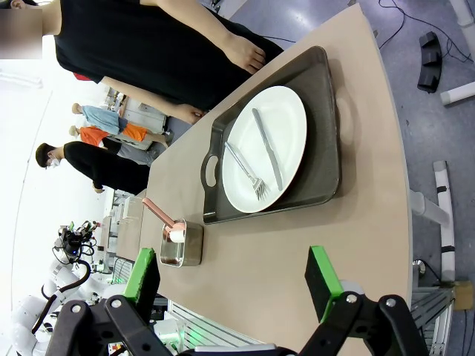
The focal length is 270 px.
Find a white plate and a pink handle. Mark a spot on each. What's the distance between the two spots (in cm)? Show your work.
White plate: pixel (280, 109), depth ≈ 50.2 cm
Pink handle: pixel (147, 202), depth ≈ 68.6 cm
Difference across the image ≈ 37.6 cm
Depth difference = 68.6 − 50.2 = 18.4 cm
Straight-line distance = √(difference across the image² + depth difference²) = √(37.6² + 18.4²) = 41.9 cm
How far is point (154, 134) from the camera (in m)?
4.507
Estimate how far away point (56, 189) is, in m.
4.394
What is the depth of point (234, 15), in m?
3.306
